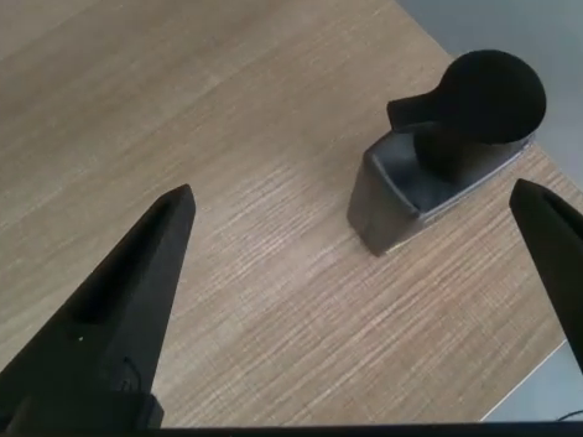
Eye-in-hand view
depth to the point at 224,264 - 25.5 centimeters
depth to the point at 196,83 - 28.8 centimeters
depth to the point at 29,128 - 28.4 centimeters
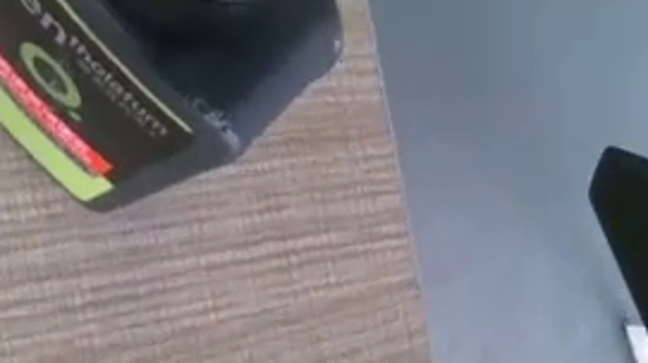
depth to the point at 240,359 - 24.0 centimeters
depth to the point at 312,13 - 14.3 centimeters
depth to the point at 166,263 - 23.2 centimeters
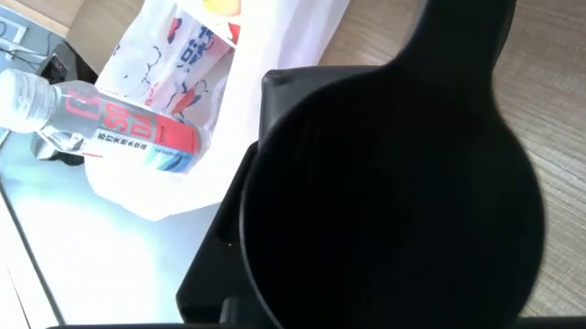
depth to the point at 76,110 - 21.8 centimeters
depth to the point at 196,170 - 28.8 centimeters
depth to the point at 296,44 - 28.5 centimeters
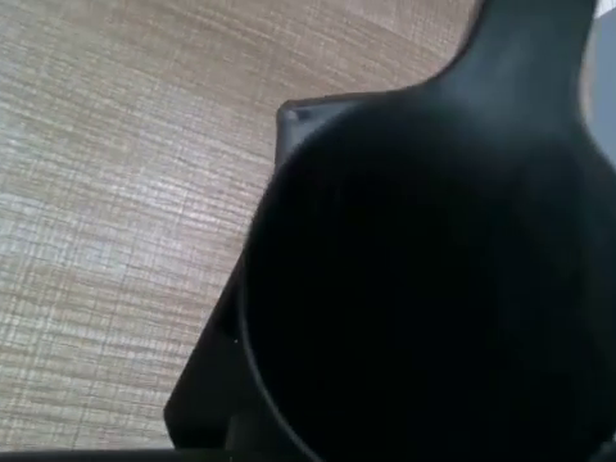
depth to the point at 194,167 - 16.3 centimeters
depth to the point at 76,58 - 15.4 centimeters
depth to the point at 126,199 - 15.3 centimeters
